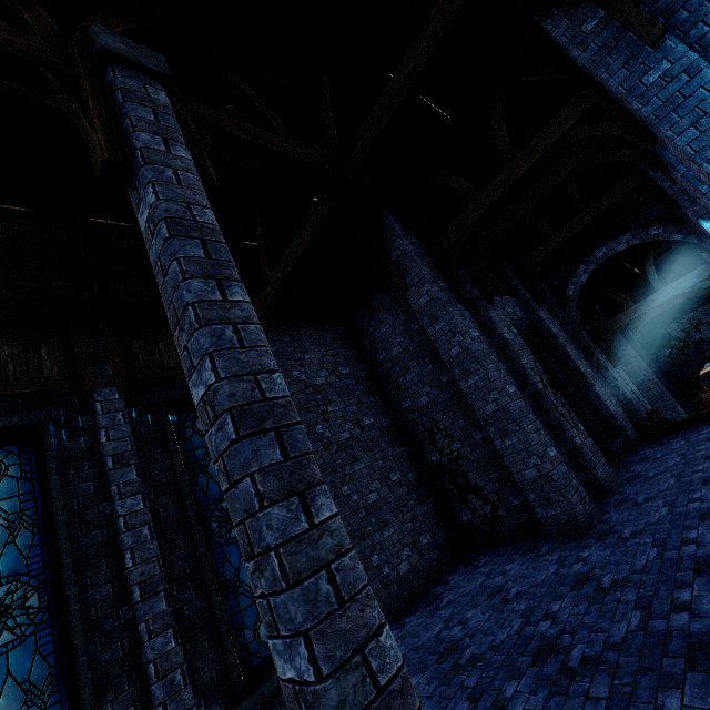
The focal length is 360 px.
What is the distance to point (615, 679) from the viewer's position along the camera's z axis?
3.22 m

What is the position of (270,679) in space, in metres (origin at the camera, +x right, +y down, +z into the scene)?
(-1.30, 4.97, 5.44)

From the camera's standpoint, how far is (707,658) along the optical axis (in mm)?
2980

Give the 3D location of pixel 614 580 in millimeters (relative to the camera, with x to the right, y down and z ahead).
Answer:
(3426, 2986, 4695)

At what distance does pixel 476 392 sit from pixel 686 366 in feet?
60.8

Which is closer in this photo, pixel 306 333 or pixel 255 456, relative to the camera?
pixel 255 456

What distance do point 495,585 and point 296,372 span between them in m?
5.99

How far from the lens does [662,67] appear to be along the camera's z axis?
5.36 m

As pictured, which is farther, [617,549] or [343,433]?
[343,433]

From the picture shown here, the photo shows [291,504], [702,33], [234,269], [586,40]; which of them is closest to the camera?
[291,504]

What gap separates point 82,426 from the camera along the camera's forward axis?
5918mm

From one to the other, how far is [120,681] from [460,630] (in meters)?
4.73

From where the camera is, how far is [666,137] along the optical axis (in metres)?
5.41

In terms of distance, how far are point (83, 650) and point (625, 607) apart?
6643 mm

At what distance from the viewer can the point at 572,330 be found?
14086mm

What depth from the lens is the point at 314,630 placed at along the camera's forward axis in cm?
175

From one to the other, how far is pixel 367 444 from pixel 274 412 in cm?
702

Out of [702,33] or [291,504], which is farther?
[702,33]

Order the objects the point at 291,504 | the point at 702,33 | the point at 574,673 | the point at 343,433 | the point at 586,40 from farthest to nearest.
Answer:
1. the point at 343,433
2. the point at 586,40
3. the point at 702,33
4. the point at 574,673
5. the point at 291,504

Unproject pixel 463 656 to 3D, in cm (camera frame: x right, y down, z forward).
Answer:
(143, 398, 470)

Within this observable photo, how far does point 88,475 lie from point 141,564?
1647mm

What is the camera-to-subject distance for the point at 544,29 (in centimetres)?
659

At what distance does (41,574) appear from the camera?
16.2 ft
